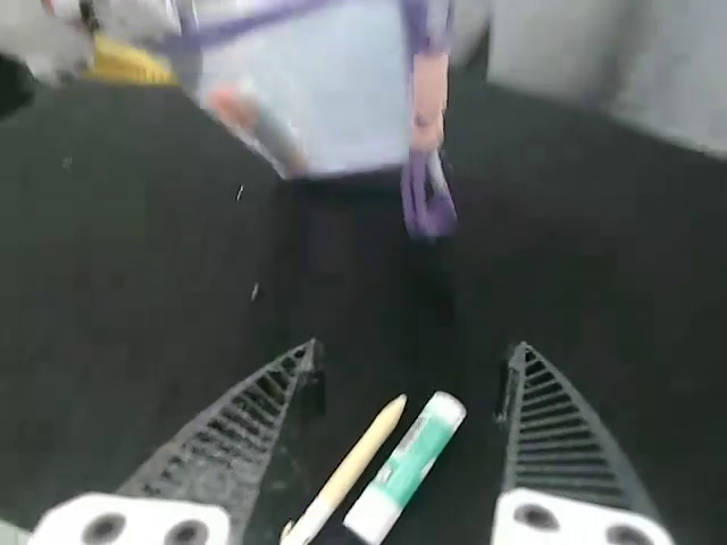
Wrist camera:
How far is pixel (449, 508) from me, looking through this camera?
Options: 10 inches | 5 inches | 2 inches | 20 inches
10 inches
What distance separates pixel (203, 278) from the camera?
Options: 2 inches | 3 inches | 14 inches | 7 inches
14 inches
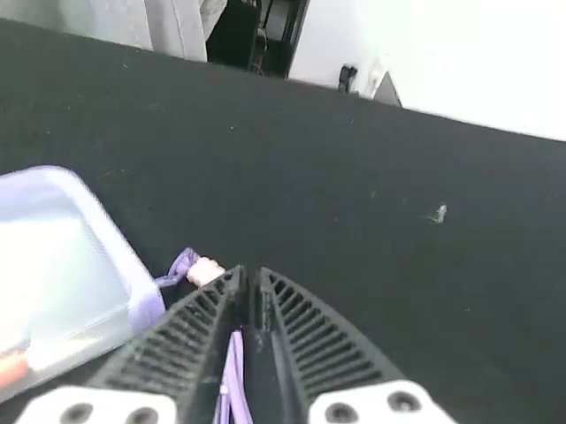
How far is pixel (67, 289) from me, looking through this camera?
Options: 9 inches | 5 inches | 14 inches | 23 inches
9 inches
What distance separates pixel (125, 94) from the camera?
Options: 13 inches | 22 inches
13 inches
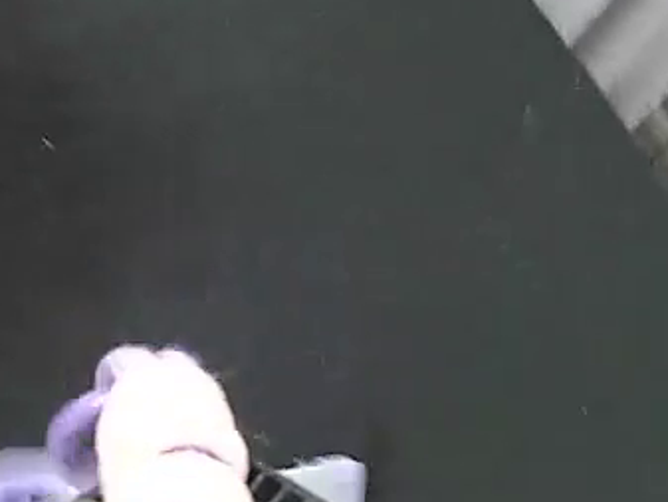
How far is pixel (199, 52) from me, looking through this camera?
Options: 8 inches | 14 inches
14 inches
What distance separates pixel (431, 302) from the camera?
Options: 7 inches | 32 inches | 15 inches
15 inches
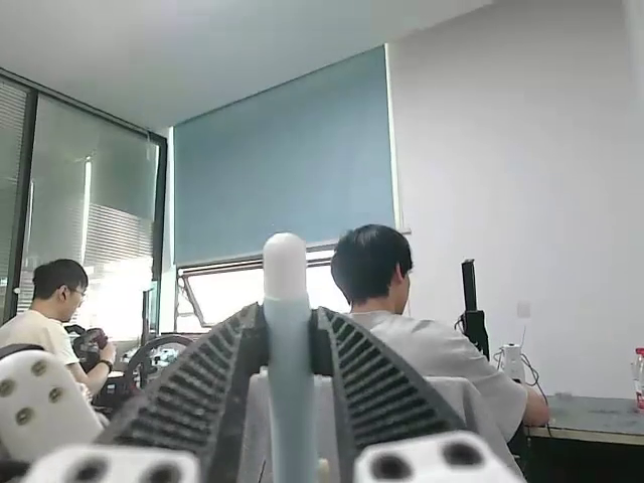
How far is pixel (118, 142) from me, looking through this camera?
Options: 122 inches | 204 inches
122 inches
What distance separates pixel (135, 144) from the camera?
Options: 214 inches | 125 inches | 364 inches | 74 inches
125 inches
